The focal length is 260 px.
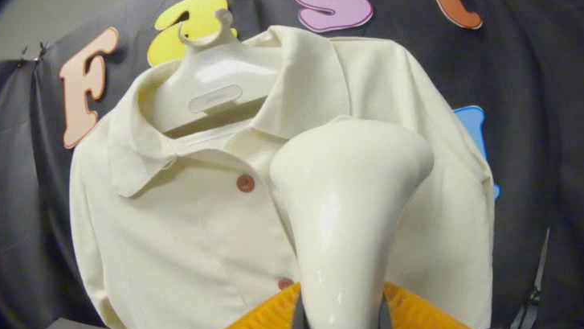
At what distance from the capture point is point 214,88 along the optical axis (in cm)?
19.5

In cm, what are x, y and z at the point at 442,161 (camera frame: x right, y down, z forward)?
(12.3, -0.4, 19.2)

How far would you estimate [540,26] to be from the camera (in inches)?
17.67

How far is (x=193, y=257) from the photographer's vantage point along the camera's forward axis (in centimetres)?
18.1

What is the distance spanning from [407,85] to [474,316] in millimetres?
254

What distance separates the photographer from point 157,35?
52.7 centimetres

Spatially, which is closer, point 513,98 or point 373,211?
point 373,211

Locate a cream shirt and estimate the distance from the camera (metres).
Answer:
(186,232), 0.183 metres

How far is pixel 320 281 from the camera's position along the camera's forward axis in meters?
0.103

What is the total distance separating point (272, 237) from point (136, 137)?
13.5cm

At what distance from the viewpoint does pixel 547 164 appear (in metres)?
0.508

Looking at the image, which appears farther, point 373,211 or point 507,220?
point 507,220

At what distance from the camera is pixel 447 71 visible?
1.698ft

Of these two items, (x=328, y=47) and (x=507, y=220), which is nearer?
(x=328, y=47)

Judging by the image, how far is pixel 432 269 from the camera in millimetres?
171

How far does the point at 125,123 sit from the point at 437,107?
0.268 meters

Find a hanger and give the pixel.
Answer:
[218,83]

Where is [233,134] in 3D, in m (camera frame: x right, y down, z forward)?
(-0.043, -0.024, 0.185)

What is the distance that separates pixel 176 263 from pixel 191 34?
580mm
